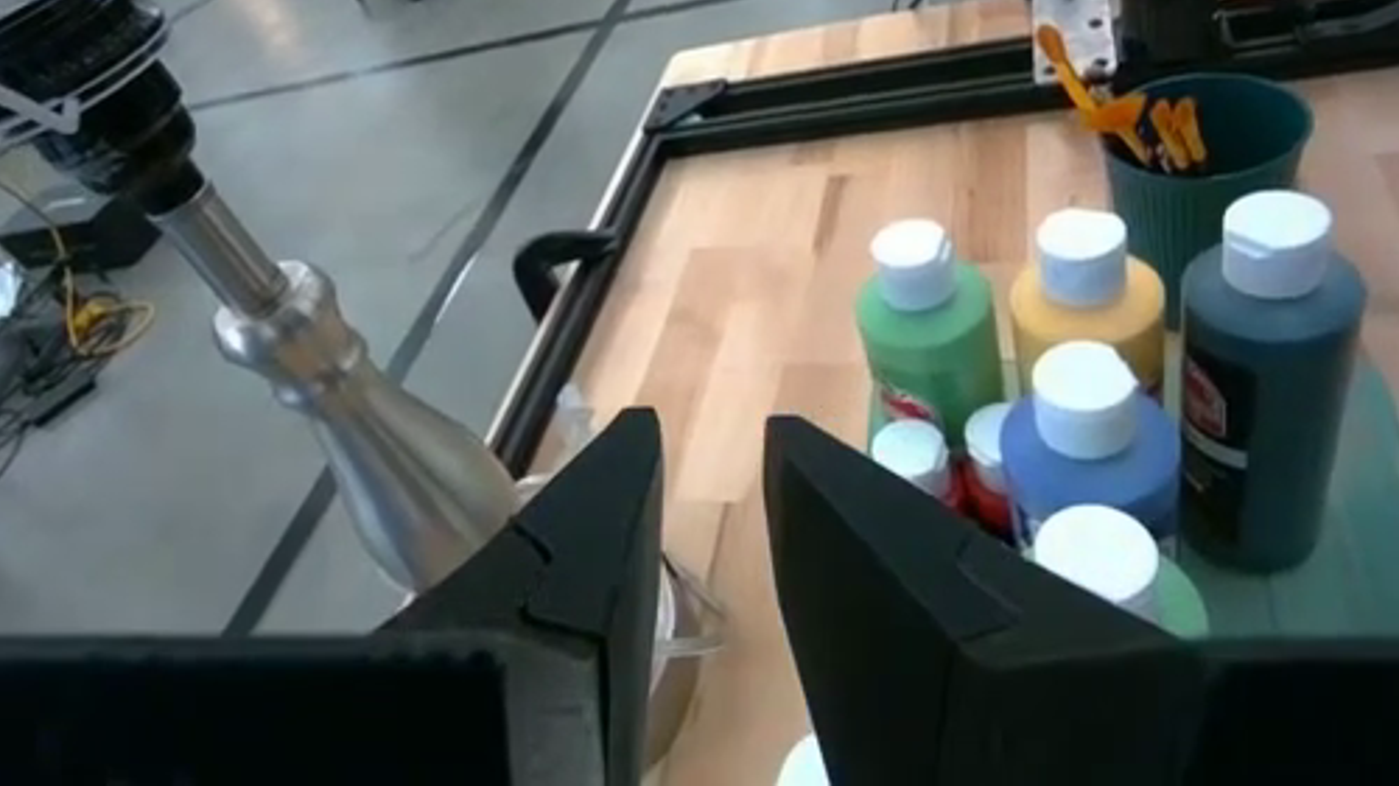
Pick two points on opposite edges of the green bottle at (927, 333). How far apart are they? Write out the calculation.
Actual span: about 7.9 cm
Endpoints: (915, 223), (938, 426)
Span in the image = sqrt((938 - 915)^2 + (426 - 223)^2) = 204 px
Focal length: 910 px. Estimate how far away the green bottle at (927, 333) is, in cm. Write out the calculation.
Distance = focal length * actual span / span in the image = 910 * 7.9 / 204 = 35.2 cm
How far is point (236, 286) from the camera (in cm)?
27.1
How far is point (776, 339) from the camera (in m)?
0.55
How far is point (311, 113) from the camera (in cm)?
350.1
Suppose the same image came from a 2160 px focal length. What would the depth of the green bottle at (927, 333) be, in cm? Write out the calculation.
Distance = focal length * actual span / span in the image = 2160 * 7.9 / 204 = 83.6 cm
